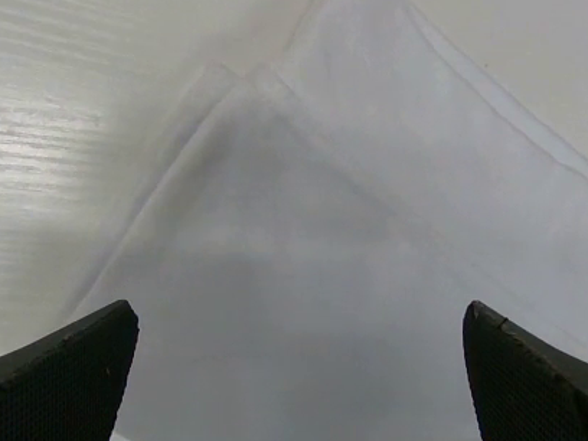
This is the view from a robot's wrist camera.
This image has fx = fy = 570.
Question: What's the z-distance of the point at (x=408, y=95) from the camera? A rough figure will do. Answer in a sentence.
Answer: Its depth is about 9 in.

Question: What's the distance to the point at (x=128, y=265) from the camera position? A rough figure will do. Answer in a sentence.
Answer: I'd say 8 in.

Question: What's the depth to the point at (x=359, y=183)? A rough figure will do. Answer in a sentence.
Answer: Its depth is about 9 in.

Question: Camera-to-point at (x=575, y=193) range? A rough figure will do. Tell me briefly.
Answer: Close to 11 in.

